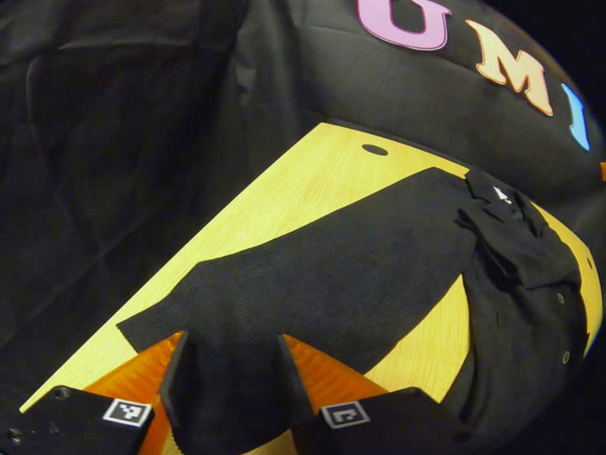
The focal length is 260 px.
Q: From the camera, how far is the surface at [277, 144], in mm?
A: 815mm.
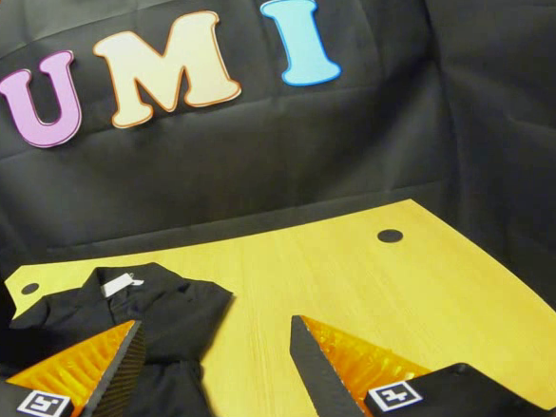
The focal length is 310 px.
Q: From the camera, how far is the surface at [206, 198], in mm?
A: 879mm.
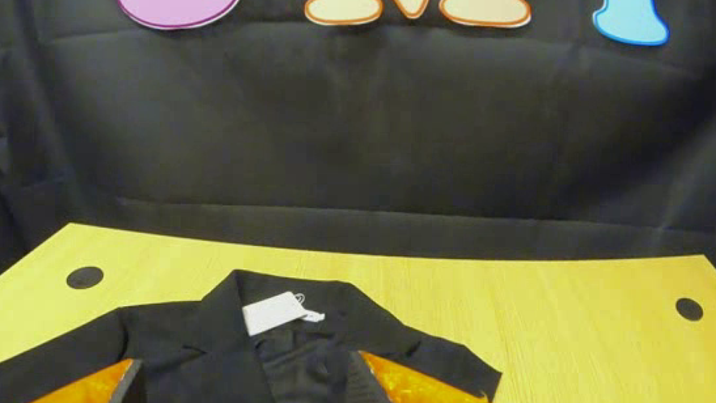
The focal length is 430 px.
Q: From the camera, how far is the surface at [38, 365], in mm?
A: 313mm.
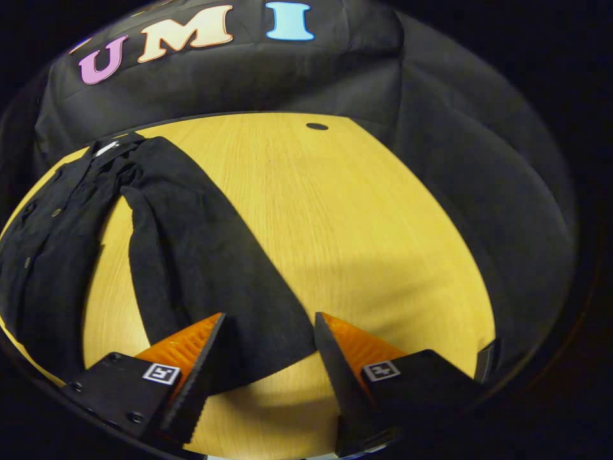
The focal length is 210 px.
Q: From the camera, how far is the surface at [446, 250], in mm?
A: 244mm.
